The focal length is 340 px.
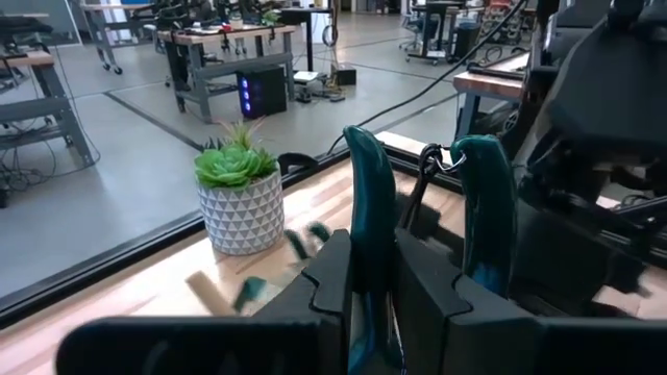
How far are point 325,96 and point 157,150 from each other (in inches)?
82.35

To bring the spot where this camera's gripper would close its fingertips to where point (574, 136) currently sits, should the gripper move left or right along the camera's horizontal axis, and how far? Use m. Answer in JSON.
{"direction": "right", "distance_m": 0.110}

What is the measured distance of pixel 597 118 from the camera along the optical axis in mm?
163

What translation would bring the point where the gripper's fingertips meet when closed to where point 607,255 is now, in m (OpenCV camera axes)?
(0.123, 0.013, 0.055)

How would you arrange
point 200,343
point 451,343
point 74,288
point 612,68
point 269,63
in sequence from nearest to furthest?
point 200,343, point 451,343, point 612,68, point 74,288, point 269,63

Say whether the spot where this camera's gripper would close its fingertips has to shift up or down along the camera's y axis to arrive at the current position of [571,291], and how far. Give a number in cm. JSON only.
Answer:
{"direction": "down", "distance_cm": 3.3}

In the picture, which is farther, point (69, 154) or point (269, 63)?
point (269, 63)

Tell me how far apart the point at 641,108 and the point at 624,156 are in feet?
0.076

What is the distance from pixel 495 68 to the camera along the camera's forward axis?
1773 millimetres

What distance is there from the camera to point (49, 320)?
1.464 feet

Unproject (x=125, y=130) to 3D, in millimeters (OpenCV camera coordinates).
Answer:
(-2153, -615, 3428)

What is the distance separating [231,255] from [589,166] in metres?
0.503

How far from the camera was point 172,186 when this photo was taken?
250.0 centimetres

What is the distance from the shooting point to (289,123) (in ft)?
11.423

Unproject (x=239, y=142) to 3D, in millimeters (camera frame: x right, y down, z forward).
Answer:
(-157, -79, 546)

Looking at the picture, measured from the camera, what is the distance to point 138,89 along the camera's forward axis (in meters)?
4.732

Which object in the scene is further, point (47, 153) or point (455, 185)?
point (47, 153)

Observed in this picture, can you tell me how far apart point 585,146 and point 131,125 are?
4.175 m

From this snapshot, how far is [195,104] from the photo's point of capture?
13.391 feet

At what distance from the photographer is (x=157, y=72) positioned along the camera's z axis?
196.28 inches

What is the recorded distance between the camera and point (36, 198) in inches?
91.52

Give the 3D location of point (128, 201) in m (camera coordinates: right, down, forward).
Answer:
(-1.435, 0.075, 2.321)

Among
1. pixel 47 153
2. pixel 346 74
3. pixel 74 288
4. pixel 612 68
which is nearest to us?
pixel 612 68

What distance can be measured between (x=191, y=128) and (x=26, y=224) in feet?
5.653

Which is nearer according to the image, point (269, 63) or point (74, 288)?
point (74, 288)

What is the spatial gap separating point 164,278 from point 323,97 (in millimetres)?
3990

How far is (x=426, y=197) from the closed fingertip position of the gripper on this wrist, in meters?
0.626
